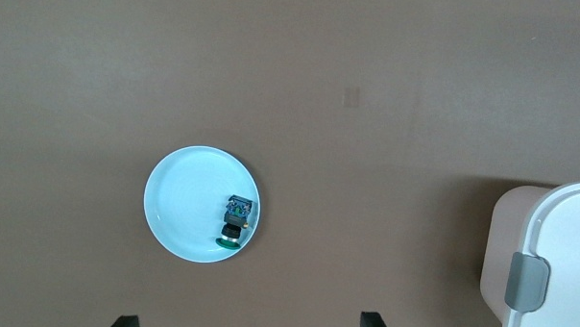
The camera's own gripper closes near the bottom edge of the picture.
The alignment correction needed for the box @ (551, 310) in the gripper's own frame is 0.330 metres right and 0.112 metres down.
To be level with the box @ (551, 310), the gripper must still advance 0.256 metres.
